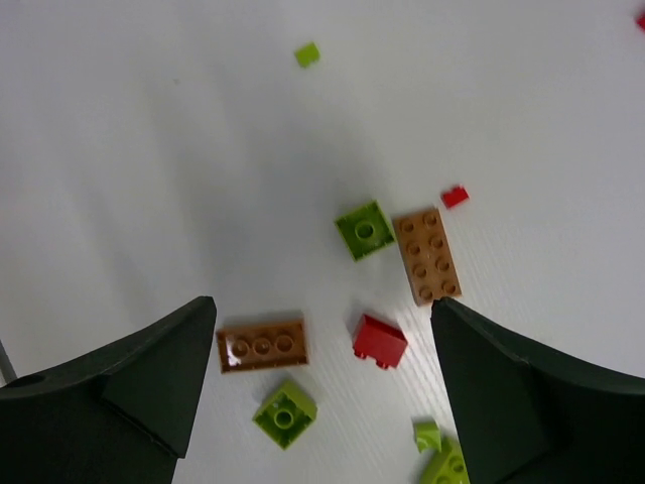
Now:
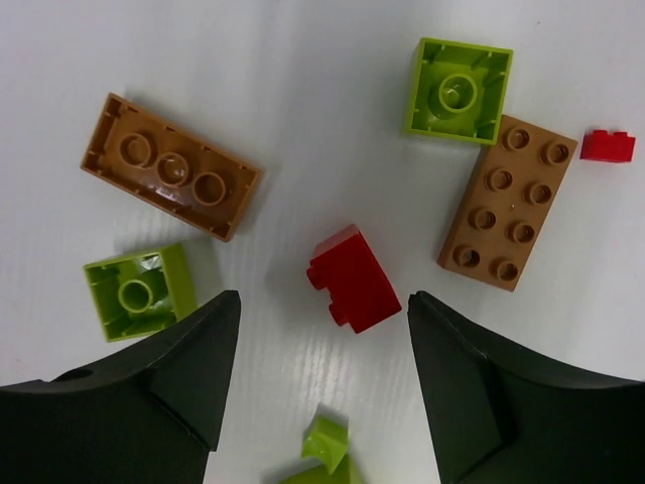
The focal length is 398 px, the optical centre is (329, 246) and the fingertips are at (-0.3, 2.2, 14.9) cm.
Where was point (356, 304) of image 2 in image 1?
[386, 353]
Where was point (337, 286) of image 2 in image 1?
[372, 350]
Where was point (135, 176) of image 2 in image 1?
[247, 361]
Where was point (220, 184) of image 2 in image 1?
[288, 338]
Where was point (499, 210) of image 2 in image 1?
[424, 261]
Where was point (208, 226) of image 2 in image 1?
[295, 362]
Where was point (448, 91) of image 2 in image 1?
[361, 233]
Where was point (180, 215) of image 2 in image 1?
[279, 365]
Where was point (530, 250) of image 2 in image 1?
[454, 269]
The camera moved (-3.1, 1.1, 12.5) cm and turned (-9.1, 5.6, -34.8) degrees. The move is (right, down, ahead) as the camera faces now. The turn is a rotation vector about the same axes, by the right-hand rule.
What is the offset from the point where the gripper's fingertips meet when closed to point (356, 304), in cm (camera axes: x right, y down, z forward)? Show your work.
Same point in image 1: (386, 353)
Lens distortion: small
With the camera's turn undone = (386, 353) rotated by (9.1, -5.6, 34.8) degrees = (297, 292)
Parallax in x = 297 - 356 = -59 px
Pixels from centre = 297 - 329 = -32 px
Depth = (focal length * move right - pixels from centre * move ahead) / parallax = (398 * (-3.1) - (-32) * 12.5) / (-59) = (-1233.8 - (-400)) / (-59) = -833.8 / (-59) = 14.1 cm
Right of the camera = (x - centre x) * depth / focal length = (356 - 329) * 14.1 / 398 = 1.0 cm
Down from the camera = (y - centre y) * depth / focal length = (304 - 246) * 14.1 / 398 = 2.1 cm
From the fingertips = (right, down, depth) - fingertips = (1.0, 2.1, 14.1) - (-0.3, 2.2, 14.9) = (1.3, -0.1, -0.8) cm
Between the fingers? yes
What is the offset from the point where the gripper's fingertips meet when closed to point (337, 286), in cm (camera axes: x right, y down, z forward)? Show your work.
Same point in image 1: (372, 350)
Lens distortion: small
With the camera's turn undone = (372, 350) rotated by (9.1, -5.6, 34.8) degrees = (288, 283)
Parallax in x = 288 - 337 = -49 px
Pixels from centre = 288 - 329 = -41 px
Depth = (focal length * move right - pixels from centre * move ahead) / parallax = (398 * (-3.1) - (-41) * 12.5) / (-49) = (-1233.8 - (-512.5)) / (-49) = -721.3 / (-49) = 14.7 cm
Right of the camera = (x - centre x) * depth / focal length = (337 - 329) * 14.7 / 398 = 0.3 cm
Down from the camera = (y - centre y) * depth / focal length = (286 - 246) * 14.7 / 398 = 1.5 cm
From the fingertips = (right, down, depth) - fingertips = (0.3, 1.5, 14.7) - (-0.3, 2.2, 14.9) = (0.6, -0.7, -0.2) cm
Between the fingers? yes
